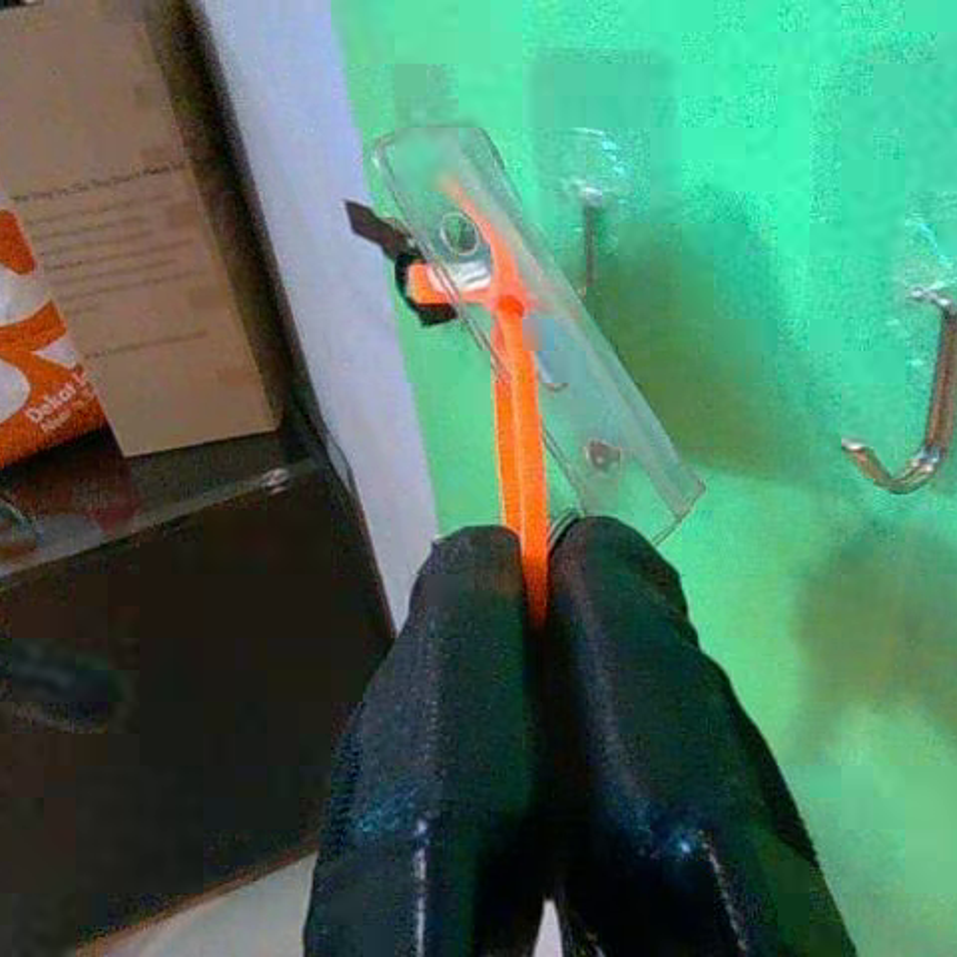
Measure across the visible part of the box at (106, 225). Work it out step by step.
Real size ≈ 19.6 cm
Opposite edges: (31, 248), (236, 187)
Apparent size = √((236 − 31)² + (248 − 187)²) = 214 px
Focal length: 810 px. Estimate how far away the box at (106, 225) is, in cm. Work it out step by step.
Depth = focal length × real size ÷ apparent size = 810 × 19.6 ÷ 214 = 74.2 cm
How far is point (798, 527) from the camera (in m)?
0.14
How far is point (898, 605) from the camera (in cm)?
12.7
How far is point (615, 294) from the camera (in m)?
0.18
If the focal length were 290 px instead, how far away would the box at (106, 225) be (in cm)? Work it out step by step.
Depth = focal length × real size ÷ apparent size = 290 × 19.6 ÷ 214 = 26.6 cm
